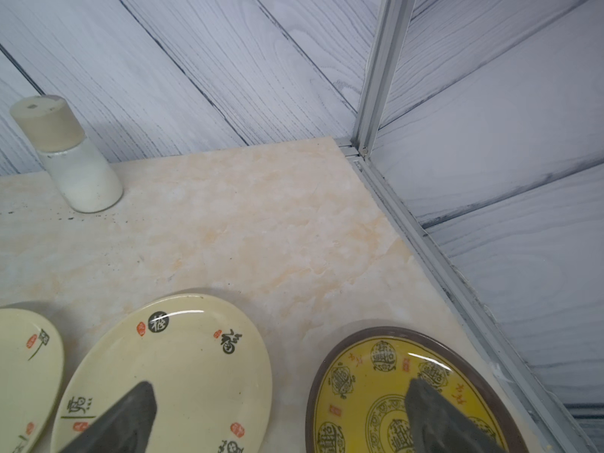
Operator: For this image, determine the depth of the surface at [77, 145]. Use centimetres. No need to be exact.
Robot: approx. 26 centimetres
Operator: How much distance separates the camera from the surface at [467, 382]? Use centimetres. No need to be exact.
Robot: approx. 20 centimetres
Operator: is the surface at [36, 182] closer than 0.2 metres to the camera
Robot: no
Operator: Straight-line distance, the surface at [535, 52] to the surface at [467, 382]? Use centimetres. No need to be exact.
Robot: approx. 28 centimetres
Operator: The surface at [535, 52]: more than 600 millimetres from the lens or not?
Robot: no
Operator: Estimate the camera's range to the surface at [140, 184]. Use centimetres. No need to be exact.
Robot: approx. 34 centimetres
